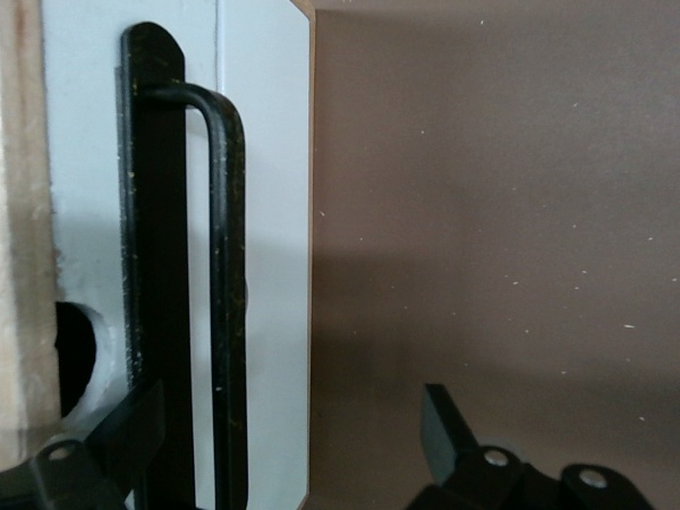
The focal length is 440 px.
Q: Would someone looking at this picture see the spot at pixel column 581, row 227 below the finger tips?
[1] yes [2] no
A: 2
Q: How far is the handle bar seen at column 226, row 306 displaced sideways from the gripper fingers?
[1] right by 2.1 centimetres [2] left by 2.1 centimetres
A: 2
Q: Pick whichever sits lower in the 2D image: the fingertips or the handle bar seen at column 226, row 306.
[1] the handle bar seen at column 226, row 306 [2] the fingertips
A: 2
